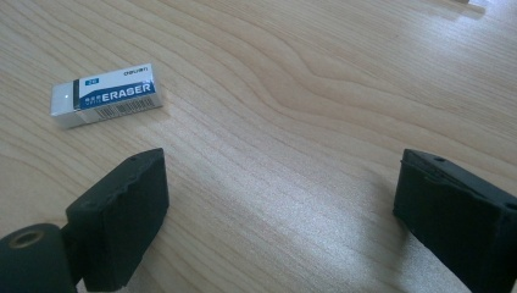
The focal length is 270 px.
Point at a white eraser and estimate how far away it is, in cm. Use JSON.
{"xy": [106, 95], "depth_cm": 11.1}
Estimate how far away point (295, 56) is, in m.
0.137
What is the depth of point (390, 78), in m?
0.130
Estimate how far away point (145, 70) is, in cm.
11.7
